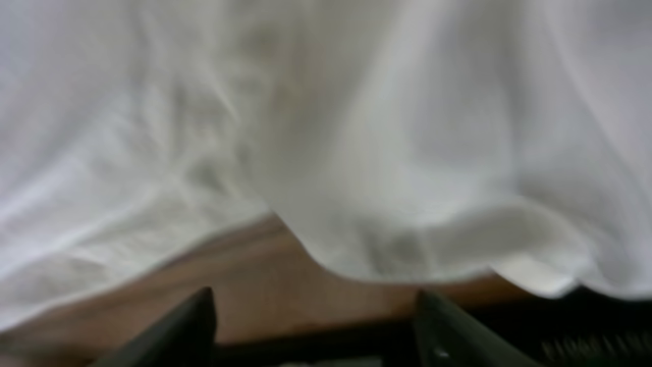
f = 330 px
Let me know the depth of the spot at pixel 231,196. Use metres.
0.099
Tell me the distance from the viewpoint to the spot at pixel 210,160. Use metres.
0.089
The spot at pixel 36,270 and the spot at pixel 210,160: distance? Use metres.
0.118
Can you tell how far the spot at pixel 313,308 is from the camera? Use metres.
0.171
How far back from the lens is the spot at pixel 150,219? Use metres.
0.111
